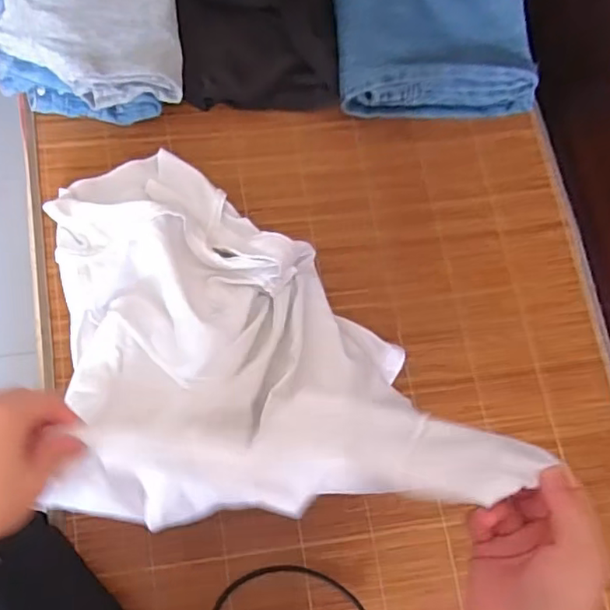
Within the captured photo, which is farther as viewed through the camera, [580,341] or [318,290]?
[580,341]

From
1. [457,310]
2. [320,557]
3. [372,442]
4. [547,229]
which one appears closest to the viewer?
[372,442]

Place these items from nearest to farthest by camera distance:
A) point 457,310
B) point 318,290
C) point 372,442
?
point 372,442, point 318,290, point 457,310

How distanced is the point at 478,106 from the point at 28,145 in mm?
512

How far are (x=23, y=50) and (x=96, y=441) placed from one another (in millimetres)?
416

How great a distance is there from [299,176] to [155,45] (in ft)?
0.66

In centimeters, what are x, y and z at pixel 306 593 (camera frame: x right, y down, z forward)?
(0.3, 26.6, 49.1)

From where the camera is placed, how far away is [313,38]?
70.5cm

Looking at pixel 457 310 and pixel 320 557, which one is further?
pixel 457 310

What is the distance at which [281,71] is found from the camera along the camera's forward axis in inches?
27.83

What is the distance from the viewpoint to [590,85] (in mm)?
696

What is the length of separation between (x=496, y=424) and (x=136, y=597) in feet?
1.30

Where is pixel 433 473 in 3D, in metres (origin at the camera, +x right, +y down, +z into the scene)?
(0.071, 0.097, 0.324)

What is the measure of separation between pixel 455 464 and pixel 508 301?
36.3 centimetres

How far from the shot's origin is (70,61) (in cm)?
56.7

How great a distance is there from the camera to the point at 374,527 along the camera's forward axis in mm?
534

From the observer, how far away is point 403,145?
73.4 centimetres

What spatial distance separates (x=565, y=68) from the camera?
0.72 metres

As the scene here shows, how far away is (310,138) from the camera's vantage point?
70.2cm

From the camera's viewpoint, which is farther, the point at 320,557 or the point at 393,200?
the point at 393,200

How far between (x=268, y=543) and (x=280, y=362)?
6.71 inches

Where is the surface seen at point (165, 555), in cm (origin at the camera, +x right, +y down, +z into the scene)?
(-12.8, 23.1, 47.8)

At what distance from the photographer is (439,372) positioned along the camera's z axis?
621 millimetres
